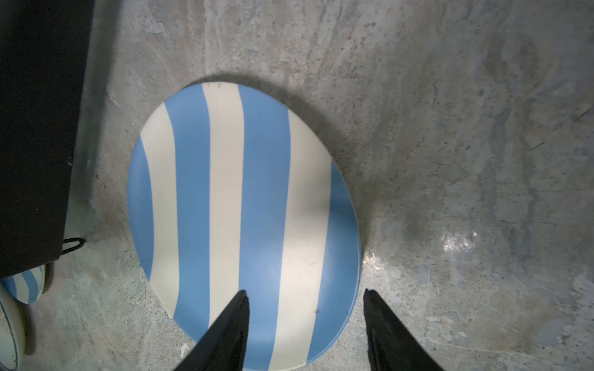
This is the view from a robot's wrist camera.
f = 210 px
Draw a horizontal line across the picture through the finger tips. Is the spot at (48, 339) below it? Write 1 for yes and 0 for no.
1

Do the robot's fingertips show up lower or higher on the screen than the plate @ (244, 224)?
lower

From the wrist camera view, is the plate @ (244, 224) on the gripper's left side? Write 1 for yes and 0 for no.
1

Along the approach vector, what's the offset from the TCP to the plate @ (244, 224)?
2.4 in

